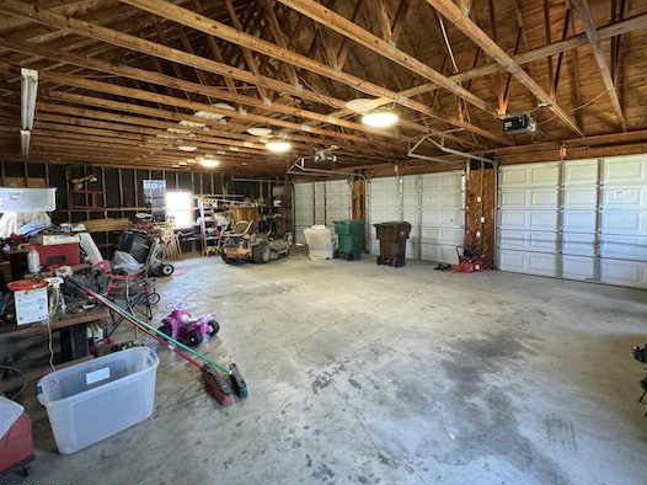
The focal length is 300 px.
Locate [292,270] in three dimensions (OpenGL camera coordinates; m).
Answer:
(-0.80, -0.65, -7.45)

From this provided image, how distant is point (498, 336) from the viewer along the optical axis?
366 cm

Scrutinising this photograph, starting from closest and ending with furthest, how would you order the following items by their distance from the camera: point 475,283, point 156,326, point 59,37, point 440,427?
point 440,427
point 59,37
point 156,326
point 475,283

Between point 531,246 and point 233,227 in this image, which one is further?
point 233,227

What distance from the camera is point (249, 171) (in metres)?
10.9

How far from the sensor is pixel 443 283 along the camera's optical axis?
6081 mm

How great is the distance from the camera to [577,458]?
6.42 feet

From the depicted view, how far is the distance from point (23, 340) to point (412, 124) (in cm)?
600

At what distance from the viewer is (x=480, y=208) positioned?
737 centimetres

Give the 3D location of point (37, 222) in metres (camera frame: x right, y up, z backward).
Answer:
(-4.91, 0.37, -4.93)

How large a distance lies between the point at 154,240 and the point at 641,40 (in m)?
7.42

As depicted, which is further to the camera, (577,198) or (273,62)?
(577,198)

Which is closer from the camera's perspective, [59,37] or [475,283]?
[59,37]

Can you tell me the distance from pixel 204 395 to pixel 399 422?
5.06 ft

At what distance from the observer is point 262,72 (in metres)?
4.37

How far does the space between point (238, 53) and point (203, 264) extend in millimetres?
5704

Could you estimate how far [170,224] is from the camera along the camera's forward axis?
29.0 ft

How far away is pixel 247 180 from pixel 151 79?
8946 mm

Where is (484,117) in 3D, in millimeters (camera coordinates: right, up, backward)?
(3367, 2657, -6202)

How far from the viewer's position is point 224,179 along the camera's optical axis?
35.9 ft

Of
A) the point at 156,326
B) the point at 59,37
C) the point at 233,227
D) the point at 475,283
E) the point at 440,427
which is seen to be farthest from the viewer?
the point at 233,227

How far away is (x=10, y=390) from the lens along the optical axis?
97.8 inches

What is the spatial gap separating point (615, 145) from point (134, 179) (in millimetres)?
12006
